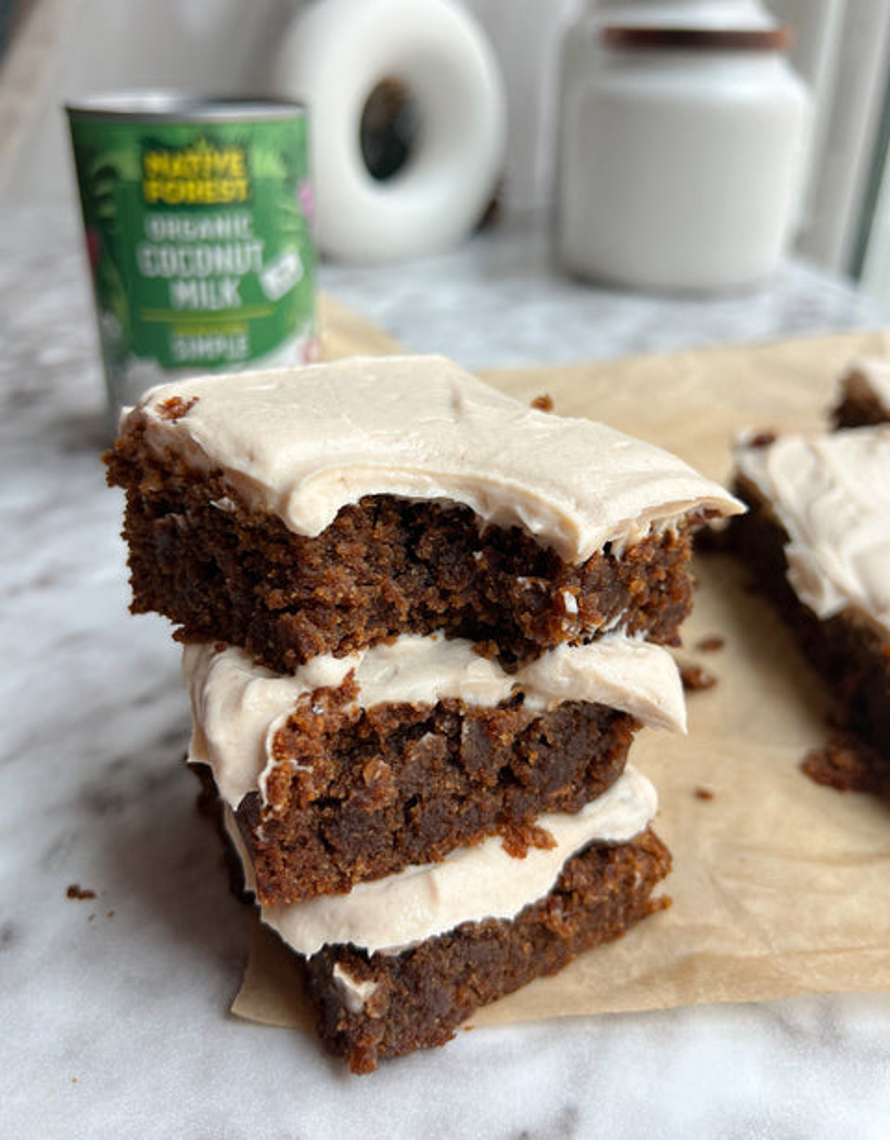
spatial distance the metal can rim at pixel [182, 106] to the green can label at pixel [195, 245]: 5.1 centimetres
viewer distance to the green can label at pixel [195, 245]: 48.9 centimetres
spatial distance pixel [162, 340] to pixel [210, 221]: 4.2 centimetres
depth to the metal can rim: 50.5 centimetres
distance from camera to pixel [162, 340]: 50.3 centimetres
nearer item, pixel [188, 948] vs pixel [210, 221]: pixel [188, 948]
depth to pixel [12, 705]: 43.3 centimetres
